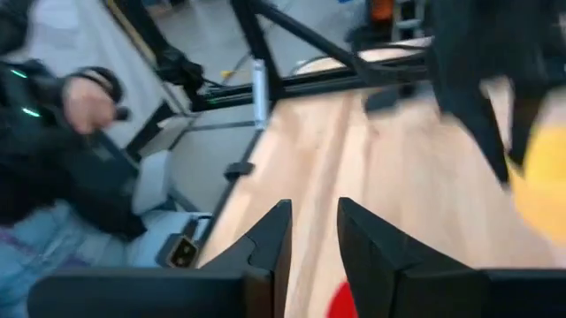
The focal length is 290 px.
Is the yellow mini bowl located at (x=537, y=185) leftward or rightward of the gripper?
right

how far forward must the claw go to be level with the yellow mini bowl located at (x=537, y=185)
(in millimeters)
80 millimeters

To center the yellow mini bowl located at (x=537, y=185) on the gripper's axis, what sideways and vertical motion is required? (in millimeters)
right: 162 millimeters, then down: 28 millimeters

